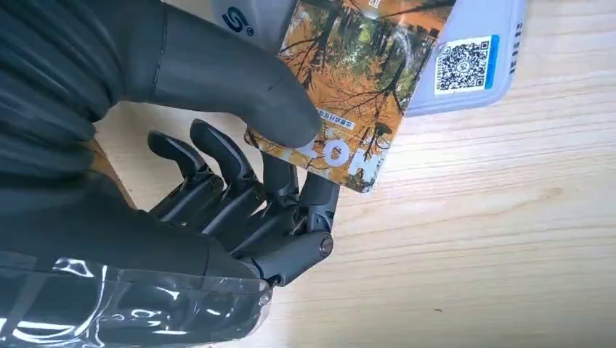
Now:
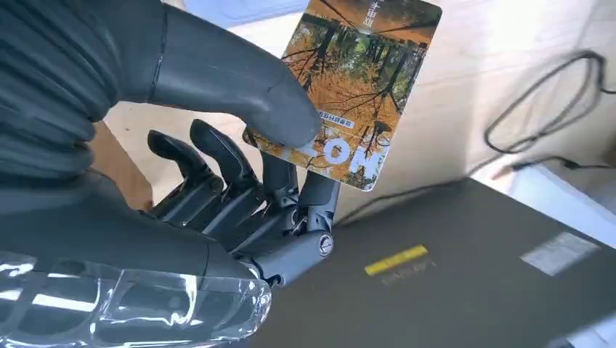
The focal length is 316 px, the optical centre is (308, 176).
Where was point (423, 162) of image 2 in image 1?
[579, 328]
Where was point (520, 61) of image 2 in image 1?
out of view
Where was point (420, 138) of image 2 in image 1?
[578, 295]
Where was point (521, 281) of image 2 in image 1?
out of view
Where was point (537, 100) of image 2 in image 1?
out of view
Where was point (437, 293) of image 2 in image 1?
out of view
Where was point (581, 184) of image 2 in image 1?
out of view
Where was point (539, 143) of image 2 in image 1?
out of view
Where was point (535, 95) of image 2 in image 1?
out of view
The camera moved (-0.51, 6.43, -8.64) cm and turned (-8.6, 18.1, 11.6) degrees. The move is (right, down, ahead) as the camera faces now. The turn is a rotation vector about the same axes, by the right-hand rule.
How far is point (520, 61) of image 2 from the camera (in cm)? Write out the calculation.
In image 1: out of view, so can't triangulate
Depth by eye ≈ 37.1 cm
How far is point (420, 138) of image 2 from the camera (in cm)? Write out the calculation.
In image 1: (578, 295)
Lens distortion: small
With the camera's turn undone = (578, 295) rotated by (8.6, -18.1, -11.6) degrees = (443, 192)
Shift in y = 192 − 138 = 54 px
Pixels from centre = 192 − 176 = 16 px
Depth = (focal length × move down − pixels from centre × move ahead) ÷ shift = (316 × 6.43 − 16 × (-8.64)) ÷ 54 = (2031.88 − (-138.24)) ÷ 54 = 2170.12 ÷ 54 = 40.2 cm
